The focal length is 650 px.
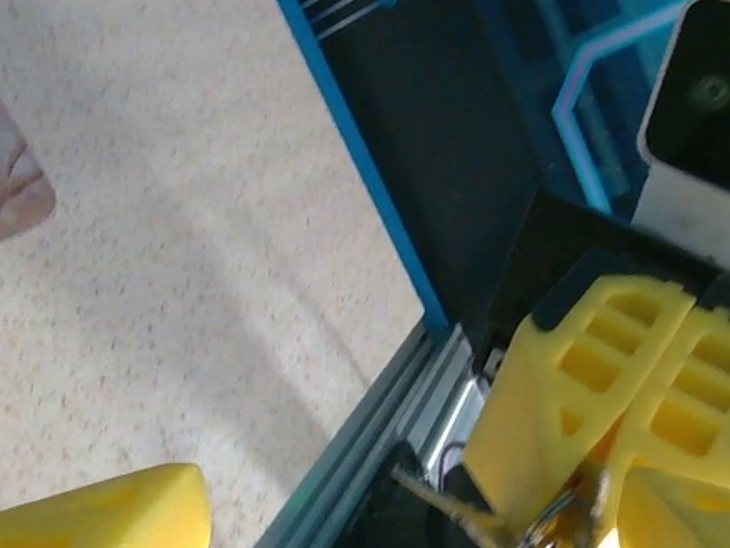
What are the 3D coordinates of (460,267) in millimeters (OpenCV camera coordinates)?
(112, -8, 751)

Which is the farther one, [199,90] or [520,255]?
[199,90]

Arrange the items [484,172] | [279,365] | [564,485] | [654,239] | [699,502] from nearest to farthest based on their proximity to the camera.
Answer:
[699,502]
[564,485]
[654,239]
[279,365]
[484,172]

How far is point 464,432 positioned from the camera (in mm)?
709

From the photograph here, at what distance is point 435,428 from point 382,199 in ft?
0.844

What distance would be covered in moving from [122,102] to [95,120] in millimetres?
30

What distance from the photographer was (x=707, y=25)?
0.440 feet

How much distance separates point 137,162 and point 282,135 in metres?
0.178

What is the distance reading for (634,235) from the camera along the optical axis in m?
0.159

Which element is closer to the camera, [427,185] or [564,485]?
[564,485]

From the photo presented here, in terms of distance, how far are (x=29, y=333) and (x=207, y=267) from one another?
141mm

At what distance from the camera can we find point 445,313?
0.780 meters

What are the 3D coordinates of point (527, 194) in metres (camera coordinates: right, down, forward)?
(0.175, -0.086, 0.688)

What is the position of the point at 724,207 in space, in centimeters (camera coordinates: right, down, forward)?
(8.8, -1.6, 15.3)

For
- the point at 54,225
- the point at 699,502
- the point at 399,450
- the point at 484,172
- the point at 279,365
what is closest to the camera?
the point at 699,502

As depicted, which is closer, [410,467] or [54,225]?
[54,225]

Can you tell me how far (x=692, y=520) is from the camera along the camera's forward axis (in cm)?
7.1

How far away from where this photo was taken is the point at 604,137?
635mm

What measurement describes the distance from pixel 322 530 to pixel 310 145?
1.132 ft

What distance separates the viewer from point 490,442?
0.402 ft

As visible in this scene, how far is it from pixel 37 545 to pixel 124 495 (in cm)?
1.1

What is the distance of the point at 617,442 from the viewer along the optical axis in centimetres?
10.6

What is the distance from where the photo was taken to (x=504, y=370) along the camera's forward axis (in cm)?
12.5
